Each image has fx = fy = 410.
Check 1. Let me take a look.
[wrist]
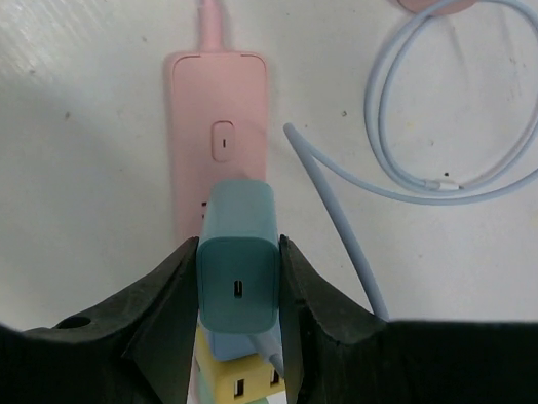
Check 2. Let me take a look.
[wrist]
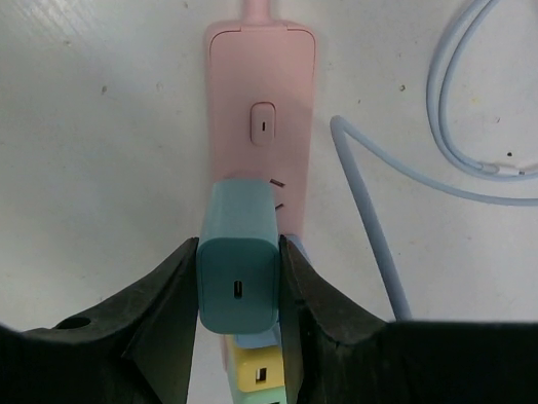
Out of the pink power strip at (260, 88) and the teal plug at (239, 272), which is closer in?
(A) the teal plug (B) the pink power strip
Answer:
(A)
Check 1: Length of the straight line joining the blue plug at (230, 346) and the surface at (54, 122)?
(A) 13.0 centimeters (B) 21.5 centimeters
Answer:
(A)
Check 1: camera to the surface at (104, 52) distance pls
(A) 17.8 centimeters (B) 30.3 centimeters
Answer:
(A)
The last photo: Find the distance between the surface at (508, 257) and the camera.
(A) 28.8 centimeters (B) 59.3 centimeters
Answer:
(A)
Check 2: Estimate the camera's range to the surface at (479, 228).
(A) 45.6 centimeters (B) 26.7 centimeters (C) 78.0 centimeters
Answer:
(B)
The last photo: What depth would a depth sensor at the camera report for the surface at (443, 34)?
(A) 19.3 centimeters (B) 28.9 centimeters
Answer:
(A)
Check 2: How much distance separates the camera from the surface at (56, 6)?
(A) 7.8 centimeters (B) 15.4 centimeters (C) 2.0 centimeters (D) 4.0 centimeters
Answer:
(B)
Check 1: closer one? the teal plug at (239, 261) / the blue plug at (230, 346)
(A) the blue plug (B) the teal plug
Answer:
(B)
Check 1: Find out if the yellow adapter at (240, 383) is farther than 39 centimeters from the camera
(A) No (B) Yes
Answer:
(A)
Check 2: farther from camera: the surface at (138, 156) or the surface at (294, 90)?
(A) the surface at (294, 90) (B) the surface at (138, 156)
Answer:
(B)
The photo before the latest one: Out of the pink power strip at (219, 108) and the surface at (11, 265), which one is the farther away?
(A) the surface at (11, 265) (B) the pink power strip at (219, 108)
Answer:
(A)
